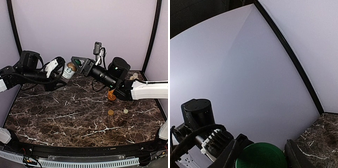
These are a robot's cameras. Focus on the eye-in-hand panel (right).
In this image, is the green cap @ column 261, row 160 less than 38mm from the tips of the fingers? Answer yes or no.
yes
